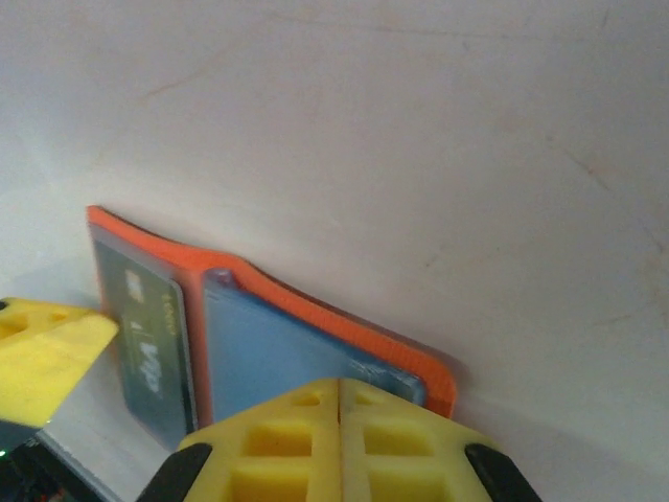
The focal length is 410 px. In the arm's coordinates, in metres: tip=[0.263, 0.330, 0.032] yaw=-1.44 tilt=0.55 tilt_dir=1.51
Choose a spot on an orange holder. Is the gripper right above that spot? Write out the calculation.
Orange holder: pixel (314, 309)
Spot straight below the gripper: (372, 359)
Error right in the picture ≈ -0.015 m
Error up in the picture ≈ 0.013 m
Picture right, in the arm's axes = (cos(yaw), sin(yaw)) = (cos(-1.44), sin(-1.44)) = (0.130, -0.991)
Picture up, in the arm's axes = (-sin(yaw), cos(yaw)) = (0.991, 0.130)
Move = error right · picture right + error up · picture up = -0.015 · (0.130, -0.991) + 0.013 · (0.991, 0.130) = (0.011, 0.017) m
New position = tip + move = (0.263, 0.330) + (0.011, 0.017) = (0.274, 0.347) m
Distance to move = √(0.011² + 0.017²) = 0.02025 m
Lined up (within 0.02 m)? 0.02025 ≥ 0.02, so no
